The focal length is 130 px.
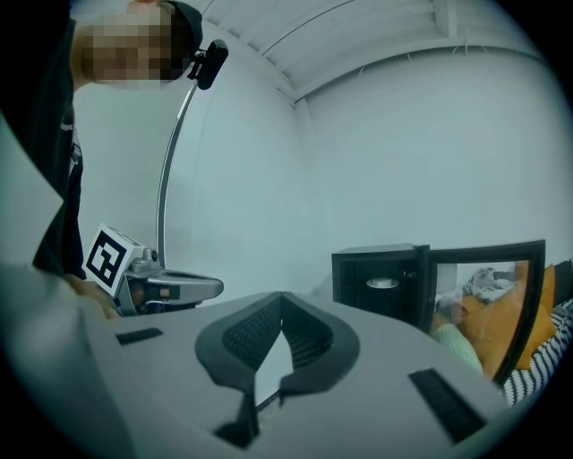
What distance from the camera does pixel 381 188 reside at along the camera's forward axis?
2.798ft

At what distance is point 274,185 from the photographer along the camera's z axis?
86.6 centimetres

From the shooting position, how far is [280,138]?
999 millimetres

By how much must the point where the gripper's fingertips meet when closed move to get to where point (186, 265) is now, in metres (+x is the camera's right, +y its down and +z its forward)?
(-0.366, 0.089, 0.322)

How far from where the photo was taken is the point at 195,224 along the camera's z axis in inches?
18.80

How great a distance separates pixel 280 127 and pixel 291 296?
51.64 inches

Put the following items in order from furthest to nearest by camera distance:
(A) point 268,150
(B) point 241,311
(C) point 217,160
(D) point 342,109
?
(D) point 342,109, (A) point 268,150, (C) point 217,160, (B) point 241,311

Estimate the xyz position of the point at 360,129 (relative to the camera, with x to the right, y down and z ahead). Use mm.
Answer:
(637, -848, 935)

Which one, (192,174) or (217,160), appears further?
(217,160)

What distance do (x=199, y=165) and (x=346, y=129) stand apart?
4.009 feet

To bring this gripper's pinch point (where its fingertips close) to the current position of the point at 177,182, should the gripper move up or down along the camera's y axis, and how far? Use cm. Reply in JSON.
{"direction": "up", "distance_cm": 23.0}

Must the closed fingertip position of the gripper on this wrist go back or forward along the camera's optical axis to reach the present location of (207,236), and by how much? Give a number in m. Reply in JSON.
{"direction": "forward", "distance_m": 0.402}

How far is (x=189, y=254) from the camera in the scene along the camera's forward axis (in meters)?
0.44

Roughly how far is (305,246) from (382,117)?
1276 mm

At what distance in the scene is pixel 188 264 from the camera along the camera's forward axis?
17.11 inches

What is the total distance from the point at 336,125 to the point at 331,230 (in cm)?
99.9

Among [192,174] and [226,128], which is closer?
[192,174]

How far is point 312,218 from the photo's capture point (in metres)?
1.16

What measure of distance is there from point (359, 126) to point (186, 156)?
51.04 inches

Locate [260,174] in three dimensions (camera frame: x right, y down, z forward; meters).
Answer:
(-0.161, -0.322, 0.780)

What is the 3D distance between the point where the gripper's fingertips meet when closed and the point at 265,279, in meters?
0.65

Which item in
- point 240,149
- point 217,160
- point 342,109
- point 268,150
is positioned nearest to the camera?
point 217,160

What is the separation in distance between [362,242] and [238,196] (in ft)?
2.92

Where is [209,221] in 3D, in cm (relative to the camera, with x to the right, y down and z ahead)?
(-32.2, -2.4, 52.5)

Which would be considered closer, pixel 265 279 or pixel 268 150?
pixel 265 279

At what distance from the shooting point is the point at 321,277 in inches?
42.39

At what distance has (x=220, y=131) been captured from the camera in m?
0.59
